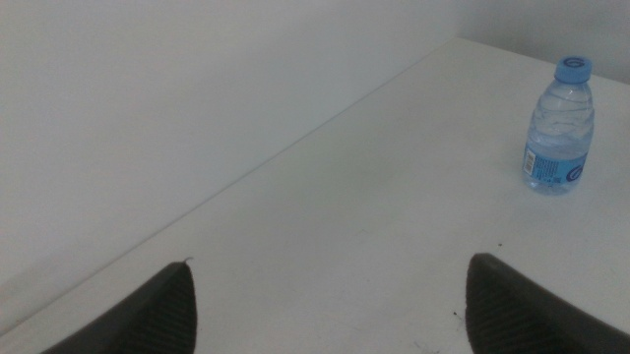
[request] How far left or right should I steer the arm to line up with the bottle at pixel (x=563, y=116) in m?
[reply] Right 0.26 m.
[request] How much further along its pointing direction must the tool tip go to reach the level of the bottle at pixel (x=563, y=116) in m?
[reply] Approximately 0.36 m.
